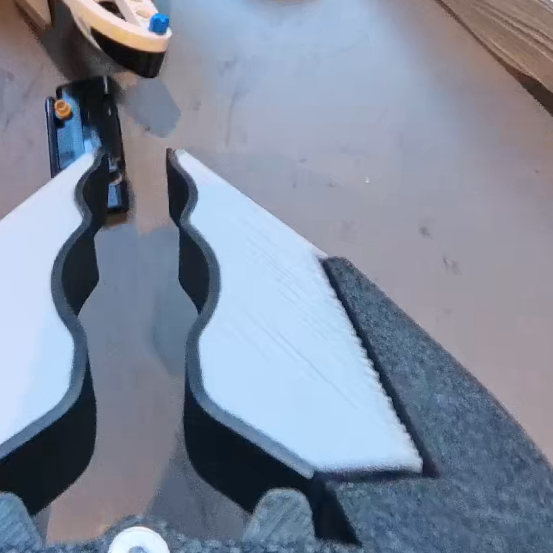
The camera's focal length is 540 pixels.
range to the surface at [472, 155] ... 198 mm
the surface at [472, 155] ↔ the surface at [2, 407] distance ... 174 mm
distance the surface at [478, 441] to the surface at [318, 468] ... 21 mm
the surface at [2, 407] or the surface at [508, 149] nearer camera ... the surface at [2, 407]
distant one of the surface at [254, 178], the surface at [478, 441] ... the surface at [254, 178]
